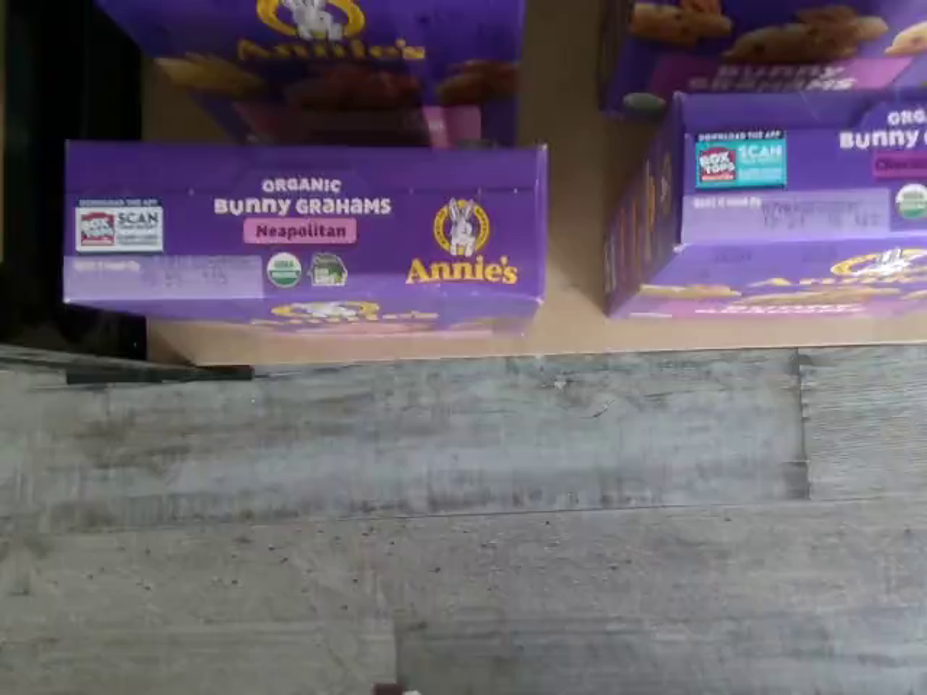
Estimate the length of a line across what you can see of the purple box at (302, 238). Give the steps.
Actual size ~ 13.5 cm
Opposite edges: (66, 236), (545, 242)
Size in the image = sqrt((545 - 66)**2 + (242 - 236)**2) = 479 px
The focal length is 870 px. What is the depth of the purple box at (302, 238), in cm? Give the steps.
Distance = focal length * actual size / size in the image = 870 * 13.5 / 479 = 24.5 cm
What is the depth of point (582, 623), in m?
0.50
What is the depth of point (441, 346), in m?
0.44
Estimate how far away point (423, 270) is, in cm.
24.4
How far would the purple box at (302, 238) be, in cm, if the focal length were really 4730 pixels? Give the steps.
Distance = focal length * actual size / size in the image = 4730 * 13.5 / 479 = 133.3 cm
